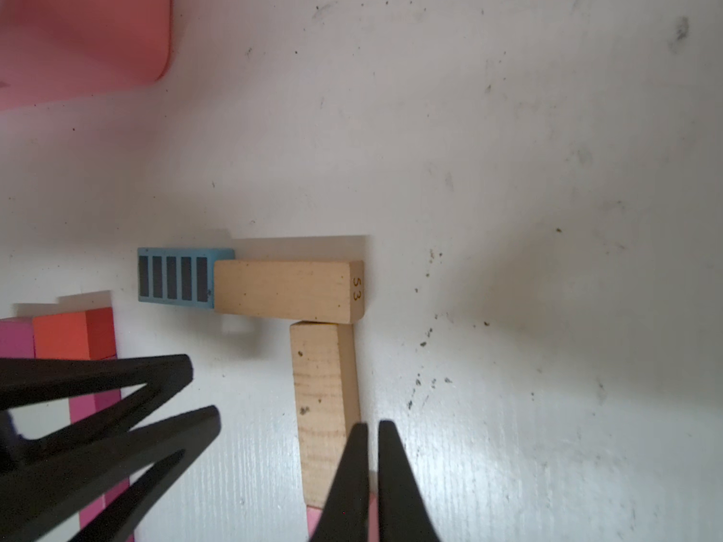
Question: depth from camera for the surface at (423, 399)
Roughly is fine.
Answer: 14 cm

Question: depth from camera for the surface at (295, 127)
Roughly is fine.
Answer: 16 cm

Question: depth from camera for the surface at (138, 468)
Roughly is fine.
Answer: 11 cm

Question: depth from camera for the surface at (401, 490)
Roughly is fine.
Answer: 7 cm

